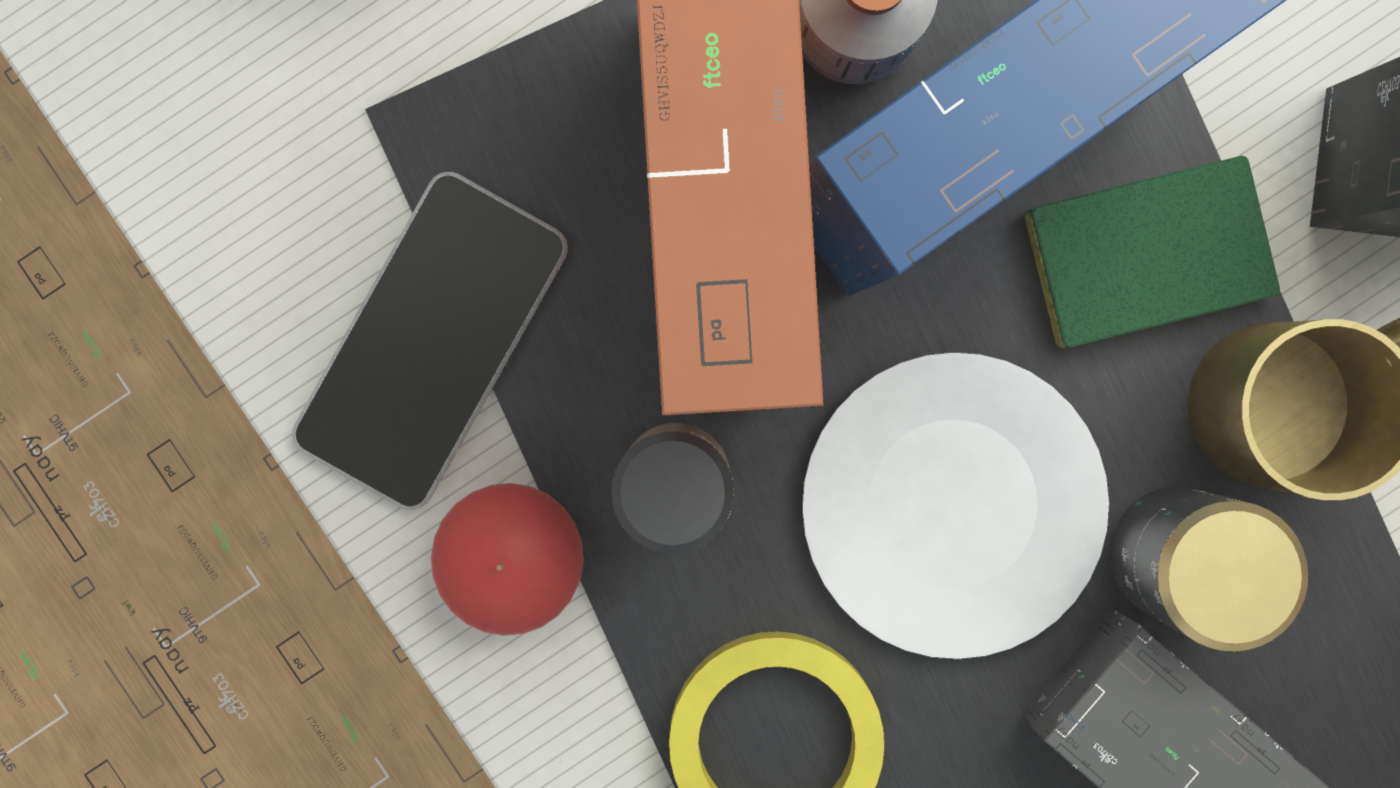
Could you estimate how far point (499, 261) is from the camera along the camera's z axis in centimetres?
107.9

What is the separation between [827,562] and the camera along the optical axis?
107.4 cm

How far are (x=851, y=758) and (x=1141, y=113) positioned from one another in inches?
13.64

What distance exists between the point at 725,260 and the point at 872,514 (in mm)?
351

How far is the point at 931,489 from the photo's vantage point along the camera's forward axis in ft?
3.559

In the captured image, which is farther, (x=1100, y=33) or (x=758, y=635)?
(x=758, y=635)

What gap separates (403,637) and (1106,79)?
47.1cm

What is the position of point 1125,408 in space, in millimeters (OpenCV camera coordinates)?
(209, 7, 1088)

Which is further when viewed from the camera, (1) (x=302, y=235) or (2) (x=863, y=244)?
(1) (x=302, y=235)

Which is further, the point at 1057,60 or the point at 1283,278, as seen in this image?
the point at 1283,278

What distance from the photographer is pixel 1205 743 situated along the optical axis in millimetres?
1015

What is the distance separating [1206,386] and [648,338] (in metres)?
0.270

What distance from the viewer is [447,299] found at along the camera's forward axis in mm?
1079

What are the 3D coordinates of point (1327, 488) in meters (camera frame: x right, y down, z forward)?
(0.286, 0.043, 1.009)

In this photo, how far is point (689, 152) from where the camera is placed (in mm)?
758

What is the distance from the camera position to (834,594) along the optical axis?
1073 millimetres

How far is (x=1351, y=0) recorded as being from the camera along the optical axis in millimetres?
1088
